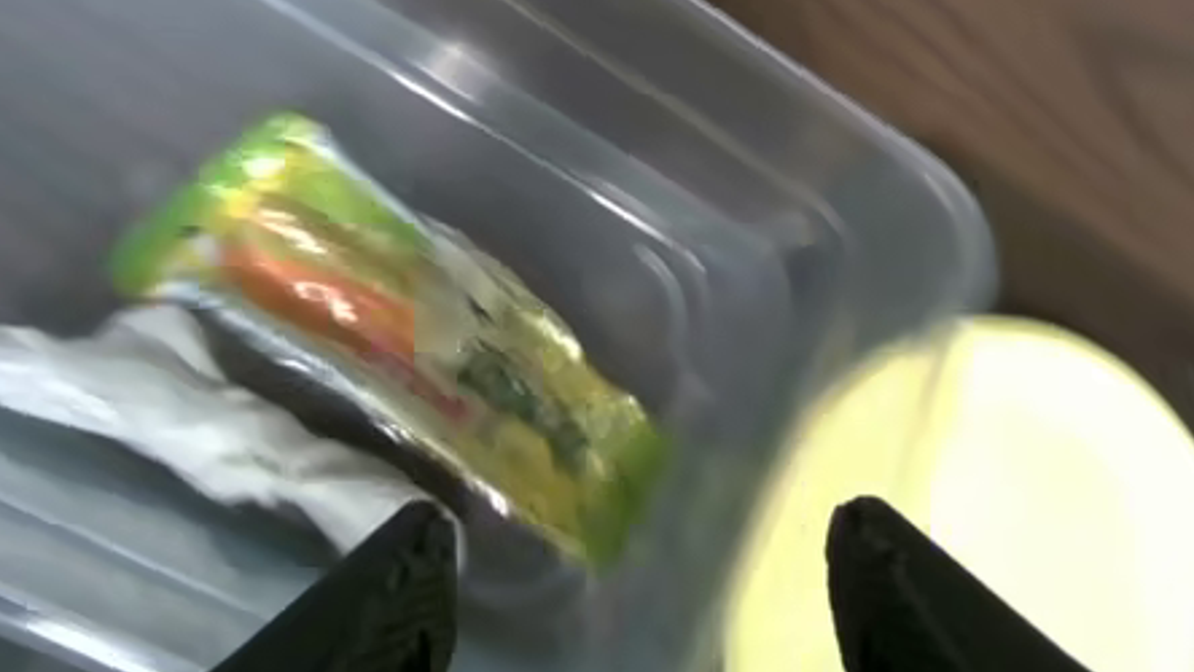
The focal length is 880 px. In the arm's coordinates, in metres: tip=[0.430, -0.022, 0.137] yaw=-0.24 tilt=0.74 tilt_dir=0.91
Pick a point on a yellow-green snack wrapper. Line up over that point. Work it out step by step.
Yellow-green snack wrapper: pixel (402, 326)
Going straight down, the gripper lands at: (446, 475)
Gap right in the picture ≈ -0.013 m
Gap up in the picture ≈ 0.036 m
Picture right, in the arm's axes = (cos(yaw), sin(yaw)) = (cos(-0.24), sin(-0.24)) = (0.971, -0.238)
Picture up, in the arm's axes = (-sin(yaw), cos(yaw)) = (0.238, 0.971)
Move = gap right * picture right + gap up * picture up = -0.013 * (0.971, -0.238) + 0.036 * (0.238, 0.971) = (-0.004, 0.038) m
New position = tip + move = (0.430, -0.022) + (-0.004, 0.038) = (0.426, 0.016) m
Length of the move = sqrt((-0.004)^2 + 0.038^2) = 0.038 m
Lined up before moving (within 0.02 m)? 0.038 >= 0.02, so no
